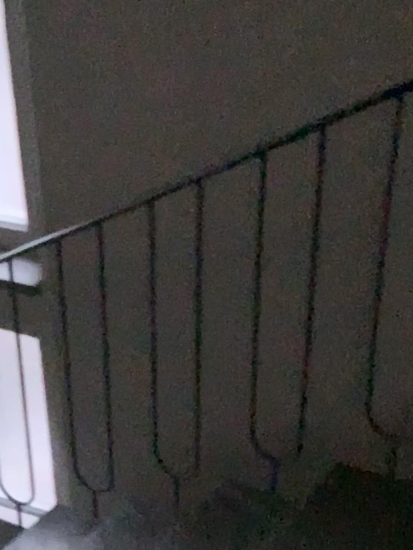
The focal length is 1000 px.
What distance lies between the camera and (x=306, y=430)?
2.87 m

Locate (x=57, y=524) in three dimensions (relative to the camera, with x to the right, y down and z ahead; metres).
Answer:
(-0.44, 0.74, 2.92)

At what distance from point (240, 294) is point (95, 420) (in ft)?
2.19

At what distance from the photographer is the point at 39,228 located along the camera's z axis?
316 centimetres

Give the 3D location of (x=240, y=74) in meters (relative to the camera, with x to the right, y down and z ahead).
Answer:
(0.09, -0.50, 2.57)

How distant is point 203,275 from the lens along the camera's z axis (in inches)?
112

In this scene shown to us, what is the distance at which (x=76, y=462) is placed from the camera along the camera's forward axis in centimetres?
314

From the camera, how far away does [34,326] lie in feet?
10.8

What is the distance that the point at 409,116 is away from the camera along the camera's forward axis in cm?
238

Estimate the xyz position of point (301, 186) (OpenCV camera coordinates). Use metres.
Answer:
(0.25, -0.23, 2.64)

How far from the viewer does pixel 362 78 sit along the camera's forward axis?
2.45 metres

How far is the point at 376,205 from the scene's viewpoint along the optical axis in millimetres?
2474

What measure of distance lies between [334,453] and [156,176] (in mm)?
938

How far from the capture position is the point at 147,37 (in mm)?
2642
